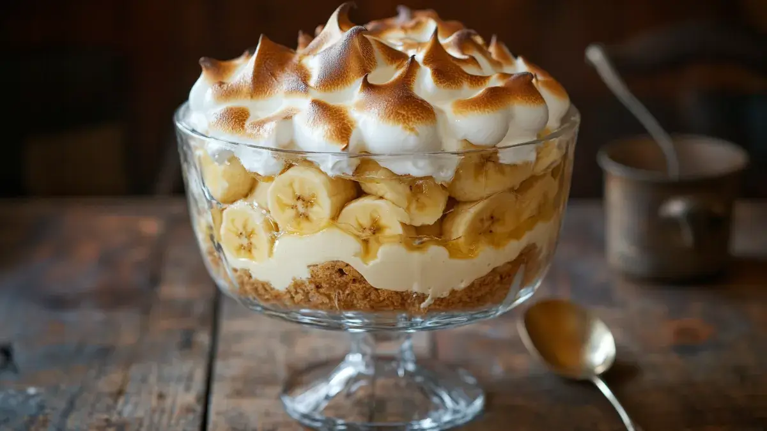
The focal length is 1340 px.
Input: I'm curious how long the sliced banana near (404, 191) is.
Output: 3.9 cm
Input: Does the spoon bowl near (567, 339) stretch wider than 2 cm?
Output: yep
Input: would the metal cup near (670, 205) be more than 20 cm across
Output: nope
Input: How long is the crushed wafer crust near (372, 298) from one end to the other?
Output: 13.0 cm
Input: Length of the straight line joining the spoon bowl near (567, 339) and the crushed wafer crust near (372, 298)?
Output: 14.6 cm
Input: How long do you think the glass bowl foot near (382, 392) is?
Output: 9.7 cm
